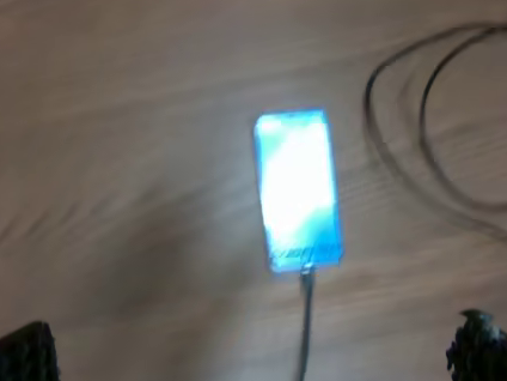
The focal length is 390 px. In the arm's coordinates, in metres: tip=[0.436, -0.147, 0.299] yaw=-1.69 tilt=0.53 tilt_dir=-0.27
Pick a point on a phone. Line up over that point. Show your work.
Phone: pixel (292, 133)
Spot straight below the gripper: (216, 257)
Gap right in the image ≈ 0.077 m
Gap up in the image ≈ 0.128 m
Image right, in the arm's axes = (cos(yaw), sin(yaw)) = (cos(-1.69), sin(-1.69)) = (-0.119, -0.993)
Image up, in the arm's axes = (-sin(yaw), cos(yaw)) = (0.993, -0.119)
Move = gap right × image right + gap up × image up = 0.077 × (-0.119, -0.993) + 0.128 × (0.993, -0.119) = (0.118, -0.092) m
Target = tip + move = (0.436, -0.147) + (0.118, -0.092) = (0.554, -0.239) m
Distance to move = √(0.118² + (-0.092)²) = 0.150 m
Already lined up (within 0.02 m)? 0.150 ≥ 0.02, so no
